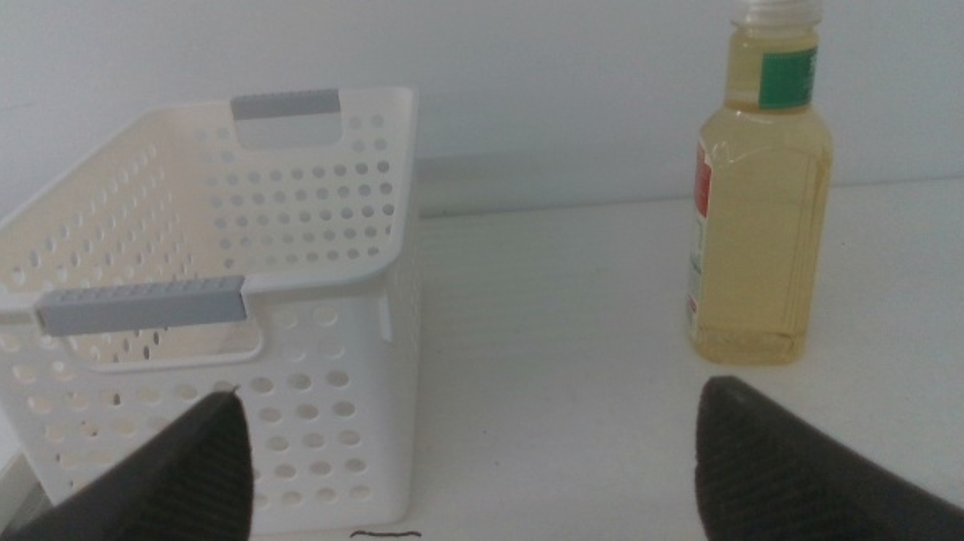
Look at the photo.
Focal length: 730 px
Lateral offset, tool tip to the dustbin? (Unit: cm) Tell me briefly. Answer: Best guess: 9.3 cm to the left.
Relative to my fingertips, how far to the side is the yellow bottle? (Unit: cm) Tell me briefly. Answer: Should be 15.3 cm to the right.
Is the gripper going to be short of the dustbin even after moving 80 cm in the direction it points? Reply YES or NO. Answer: NO
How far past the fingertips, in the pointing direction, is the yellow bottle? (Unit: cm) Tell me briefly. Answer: About 25.9 cm, forward only.
